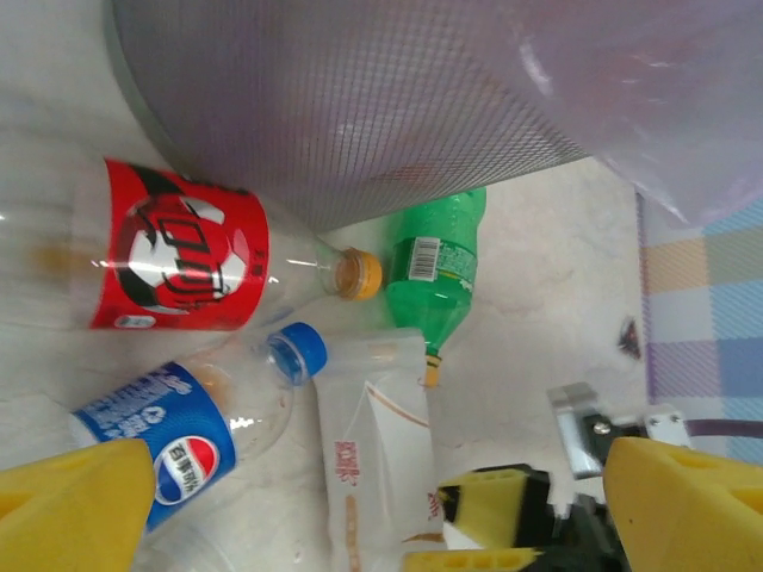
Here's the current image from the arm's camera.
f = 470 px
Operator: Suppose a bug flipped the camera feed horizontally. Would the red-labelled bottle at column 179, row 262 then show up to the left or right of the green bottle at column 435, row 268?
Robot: right
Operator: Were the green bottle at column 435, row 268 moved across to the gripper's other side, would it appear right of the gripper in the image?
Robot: no
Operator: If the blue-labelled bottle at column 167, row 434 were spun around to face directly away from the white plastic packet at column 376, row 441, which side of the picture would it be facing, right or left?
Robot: left
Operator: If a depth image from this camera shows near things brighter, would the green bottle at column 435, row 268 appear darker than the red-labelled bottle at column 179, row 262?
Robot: yes
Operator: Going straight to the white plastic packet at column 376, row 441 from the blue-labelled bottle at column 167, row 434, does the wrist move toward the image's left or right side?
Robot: right
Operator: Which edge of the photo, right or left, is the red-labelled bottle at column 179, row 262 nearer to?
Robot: left
